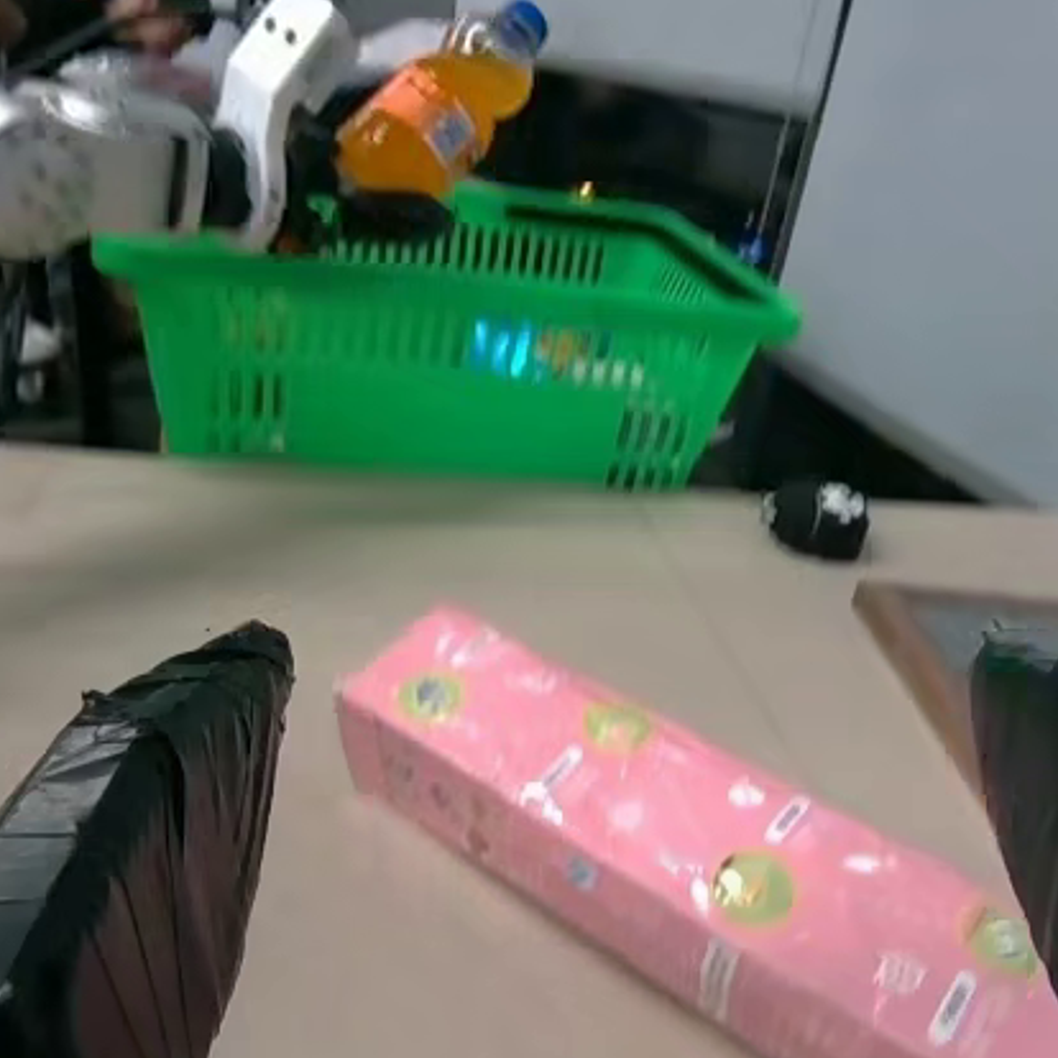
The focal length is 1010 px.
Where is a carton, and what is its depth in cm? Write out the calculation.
Location: (834, 946)
Edges: (713, 1021), (849, 819)
Size in the image = √((849 - 713)² + (1021 - 819)²) = 244 px
Real size ≈ 6.8 cm
Distance from the camera = focal length × real size / size in the image = 1010 × 6.8 / 244 = 28.1 cm
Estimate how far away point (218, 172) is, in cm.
44.3
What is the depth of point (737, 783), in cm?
30.3
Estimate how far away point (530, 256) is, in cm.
79.7
